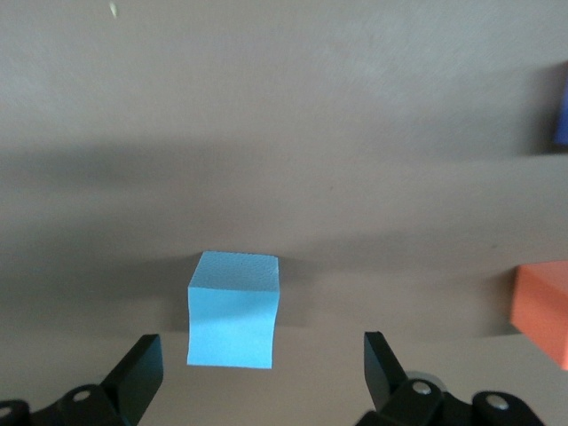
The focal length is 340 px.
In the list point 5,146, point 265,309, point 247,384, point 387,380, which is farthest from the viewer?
point 247,384

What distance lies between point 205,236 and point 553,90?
0.283 m

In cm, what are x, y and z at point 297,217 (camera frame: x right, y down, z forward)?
(0.9, 0.3, 27.2)

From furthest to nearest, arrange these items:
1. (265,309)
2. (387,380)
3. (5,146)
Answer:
1. (5,146)
2. (265,309)
3. (387,380)

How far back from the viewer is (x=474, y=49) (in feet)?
0.786

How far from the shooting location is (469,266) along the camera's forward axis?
292mm

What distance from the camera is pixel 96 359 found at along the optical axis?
30.2 centimetres

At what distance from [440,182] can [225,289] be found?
183 millimetres

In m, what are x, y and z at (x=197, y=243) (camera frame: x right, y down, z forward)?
(-0.071, 0.023, 0.274)

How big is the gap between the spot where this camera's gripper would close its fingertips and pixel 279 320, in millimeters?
140

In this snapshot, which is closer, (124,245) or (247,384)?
(124,245)

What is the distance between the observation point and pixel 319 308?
0.298 meters

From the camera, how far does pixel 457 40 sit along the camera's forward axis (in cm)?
23.7

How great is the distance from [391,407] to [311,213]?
0.608 feet

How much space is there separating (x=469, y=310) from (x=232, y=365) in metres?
0.214

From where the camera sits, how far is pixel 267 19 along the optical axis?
0.746 feet

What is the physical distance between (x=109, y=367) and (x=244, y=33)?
0.976 ft

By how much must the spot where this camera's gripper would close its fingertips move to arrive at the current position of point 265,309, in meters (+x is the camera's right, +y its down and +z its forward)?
(-0.002, 0.001, 0.058)

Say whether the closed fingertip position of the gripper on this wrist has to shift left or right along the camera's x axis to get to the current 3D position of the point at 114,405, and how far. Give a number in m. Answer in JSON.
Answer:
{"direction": "left", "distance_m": 0.045}

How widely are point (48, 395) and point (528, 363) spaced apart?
1.472 ft

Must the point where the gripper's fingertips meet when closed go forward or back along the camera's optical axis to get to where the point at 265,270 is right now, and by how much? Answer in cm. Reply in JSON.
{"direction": "forward", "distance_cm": 8.7}

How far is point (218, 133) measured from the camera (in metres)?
0.249

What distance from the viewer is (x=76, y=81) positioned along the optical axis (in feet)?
0.764

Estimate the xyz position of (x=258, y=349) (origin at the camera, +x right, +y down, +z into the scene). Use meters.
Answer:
(-0.018, 0.090, 0.228)

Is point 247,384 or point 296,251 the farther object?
point 247,384

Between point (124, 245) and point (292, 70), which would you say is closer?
point (292, 70)

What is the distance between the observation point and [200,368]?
311 mm
